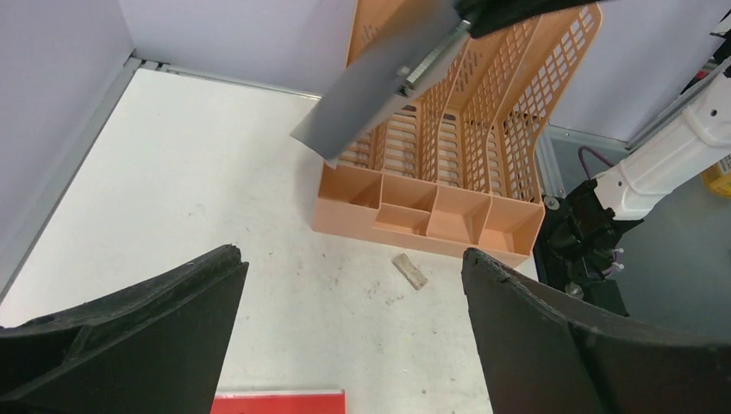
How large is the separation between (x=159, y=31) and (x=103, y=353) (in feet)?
2.456

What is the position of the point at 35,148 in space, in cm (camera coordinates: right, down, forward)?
(-43.5, -8.4, 48.9)

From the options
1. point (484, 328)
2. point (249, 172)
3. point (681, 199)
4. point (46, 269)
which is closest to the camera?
point (484, 328)

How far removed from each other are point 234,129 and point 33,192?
0.282m

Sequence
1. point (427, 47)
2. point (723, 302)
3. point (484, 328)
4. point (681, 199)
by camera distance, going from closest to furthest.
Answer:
1. point (484, 328)
2. point (427, 47)
3. point (723, 302)
4. point (681, 199)

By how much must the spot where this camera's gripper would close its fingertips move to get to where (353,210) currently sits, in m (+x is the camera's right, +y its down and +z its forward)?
(-0.009, -0.018, 0.348)

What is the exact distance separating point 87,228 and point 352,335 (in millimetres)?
377

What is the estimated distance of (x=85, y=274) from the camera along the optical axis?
459 mm

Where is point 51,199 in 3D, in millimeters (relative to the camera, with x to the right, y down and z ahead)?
(-424, -16, 501)

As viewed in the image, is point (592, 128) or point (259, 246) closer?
point (259, 246)

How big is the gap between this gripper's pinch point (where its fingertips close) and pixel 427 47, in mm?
142

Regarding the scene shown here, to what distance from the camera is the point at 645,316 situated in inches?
23.00

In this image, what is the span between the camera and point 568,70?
52.8cm

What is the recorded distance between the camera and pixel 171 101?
2.051 feet

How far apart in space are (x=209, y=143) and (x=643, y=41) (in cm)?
76.5

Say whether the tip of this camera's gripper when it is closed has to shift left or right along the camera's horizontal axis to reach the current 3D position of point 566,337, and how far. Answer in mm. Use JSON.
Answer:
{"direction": "right", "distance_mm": 44}

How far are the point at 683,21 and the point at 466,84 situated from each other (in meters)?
0.360

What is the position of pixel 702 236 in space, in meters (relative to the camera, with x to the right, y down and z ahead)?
(0.644, 0.047, 0.700)

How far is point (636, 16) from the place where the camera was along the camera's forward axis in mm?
614

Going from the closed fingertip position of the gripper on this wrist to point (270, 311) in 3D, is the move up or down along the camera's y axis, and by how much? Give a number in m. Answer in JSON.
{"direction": "down", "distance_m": 0.112}

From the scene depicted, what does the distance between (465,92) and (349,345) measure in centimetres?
49.9

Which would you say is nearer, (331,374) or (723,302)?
(331,374)

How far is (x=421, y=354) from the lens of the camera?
19.20 inches

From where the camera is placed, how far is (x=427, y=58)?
21.5cm

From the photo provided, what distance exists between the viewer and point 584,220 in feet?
1.722

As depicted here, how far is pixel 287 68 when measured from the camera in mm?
702

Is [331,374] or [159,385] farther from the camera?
[331,374]
